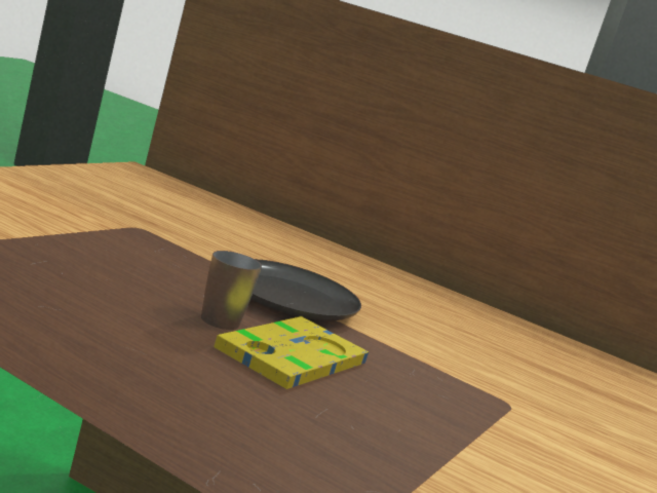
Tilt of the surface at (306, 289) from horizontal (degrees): 2 deg
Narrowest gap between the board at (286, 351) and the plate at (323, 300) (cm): 0.5 cm
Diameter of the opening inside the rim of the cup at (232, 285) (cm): 4.7 cm
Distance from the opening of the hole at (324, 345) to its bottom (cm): 0.4 cm
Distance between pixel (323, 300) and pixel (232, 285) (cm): 20.4 cm
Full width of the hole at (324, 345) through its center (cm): 4.3 cm
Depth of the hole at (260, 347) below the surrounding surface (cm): 0.7 cm
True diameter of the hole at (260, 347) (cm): 2.8 cm
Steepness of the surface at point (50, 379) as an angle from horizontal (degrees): 0 deg
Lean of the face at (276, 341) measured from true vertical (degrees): 89 deg
